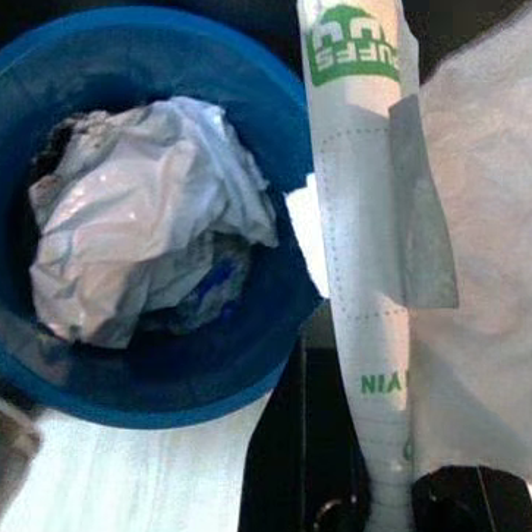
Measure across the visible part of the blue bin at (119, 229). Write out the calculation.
Real span ≈ 32.3 cm
Edges: (106, 9), (132, 427)
Span in the image = √((132 - 106)² + (427 - 9)²) = 419 px
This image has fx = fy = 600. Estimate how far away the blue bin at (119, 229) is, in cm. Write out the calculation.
Distance = focal length × real span / span in the image = 600 × 32.3 / 419 = 46.3 cm
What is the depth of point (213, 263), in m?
0.63
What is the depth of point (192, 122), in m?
0.58
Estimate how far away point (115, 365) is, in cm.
53.3
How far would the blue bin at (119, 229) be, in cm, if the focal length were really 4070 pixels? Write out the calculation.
Distance = focal length × real span / span in the image = 4070 × 32.3 / 419 = 313.7 cm
